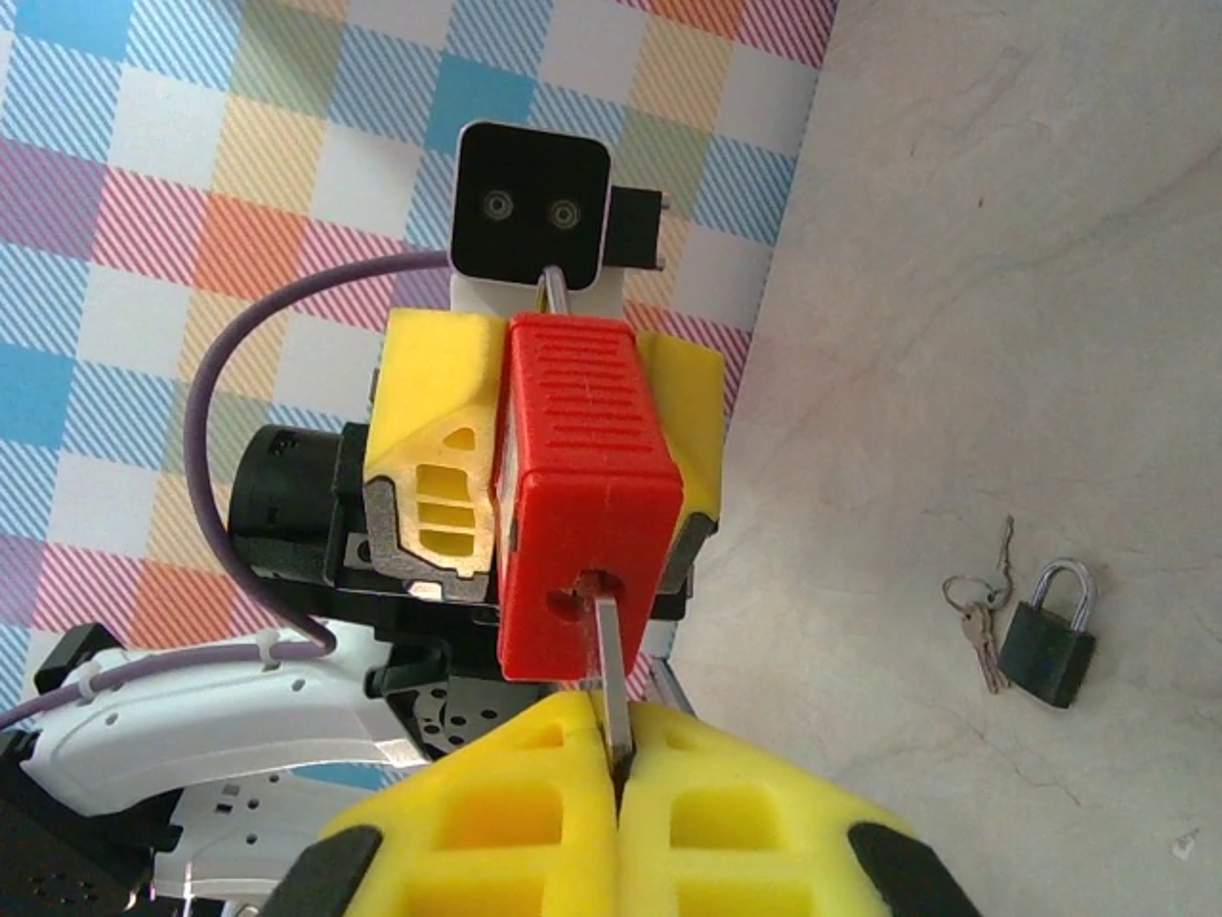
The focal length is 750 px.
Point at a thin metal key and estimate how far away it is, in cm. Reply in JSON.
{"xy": [606, 660], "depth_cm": 8.8}
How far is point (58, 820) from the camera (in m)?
0.343
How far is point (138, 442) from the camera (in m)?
0.693
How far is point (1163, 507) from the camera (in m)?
0.248
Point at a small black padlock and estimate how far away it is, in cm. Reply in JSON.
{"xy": [1049, 640], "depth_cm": 27.0}
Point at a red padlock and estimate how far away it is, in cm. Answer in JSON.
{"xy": [589, 459], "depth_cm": 9.1}
